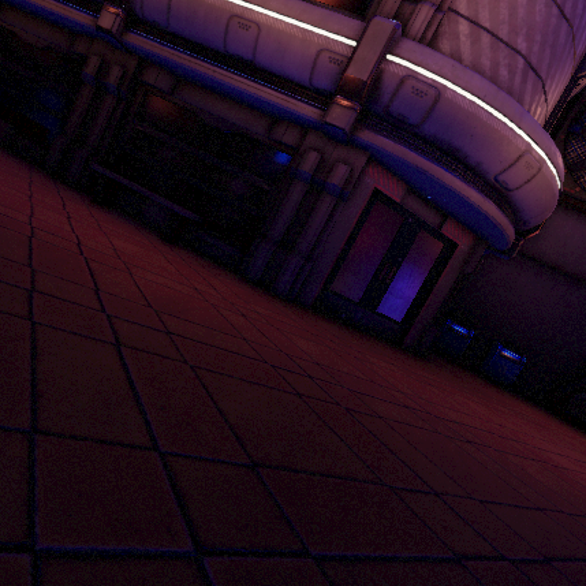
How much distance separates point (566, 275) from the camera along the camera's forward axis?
1518 centimetres

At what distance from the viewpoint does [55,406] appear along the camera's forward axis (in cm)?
146

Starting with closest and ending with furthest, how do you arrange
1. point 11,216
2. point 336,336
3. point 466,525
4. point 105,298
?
point 466,525, point 105,298, point 11,216, point 336,336

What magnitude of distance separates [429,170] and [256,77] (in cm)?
341

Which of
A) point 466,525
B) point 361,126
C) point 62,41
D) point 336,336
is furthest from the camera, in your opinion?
point 62,41

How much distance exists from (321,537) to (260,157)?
790 centimetres

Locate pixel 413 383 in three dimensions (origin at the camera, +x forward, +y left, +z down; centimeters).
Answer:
(616, -158, 122)

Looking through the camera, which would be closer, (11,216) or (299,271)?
(11,216)

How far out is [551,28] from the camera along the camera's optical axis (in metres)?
8.31

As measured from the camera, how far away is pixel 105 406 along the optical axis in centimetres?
163

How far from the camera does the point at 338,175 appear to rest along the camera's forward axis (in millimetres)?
7761

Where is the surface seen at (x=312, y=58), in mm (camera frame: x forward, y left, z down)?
(7182, -270, -3808)

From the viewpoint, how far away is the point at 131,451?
1454 millimetres

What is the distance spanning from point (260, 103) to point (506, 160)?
4.25 m

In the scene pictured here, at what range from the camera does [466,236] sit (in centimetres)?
1003

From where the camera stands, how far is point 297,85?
7620mm

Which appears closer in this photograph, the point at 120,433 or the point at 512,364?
the point at 120,433

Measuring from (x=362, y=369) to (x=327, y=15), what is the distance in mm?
5722

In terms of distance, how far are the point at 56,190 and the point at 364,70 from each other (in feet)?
17.3

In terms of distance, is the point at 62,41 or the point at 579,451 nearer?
the point at 579,451

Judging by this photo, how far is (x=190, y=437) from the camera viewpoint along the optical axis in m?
1.75

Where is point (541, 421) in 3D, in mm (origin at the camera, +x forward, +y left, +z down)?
(10035, -5207, 2737)

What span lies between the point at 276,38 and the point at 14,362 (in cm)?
726
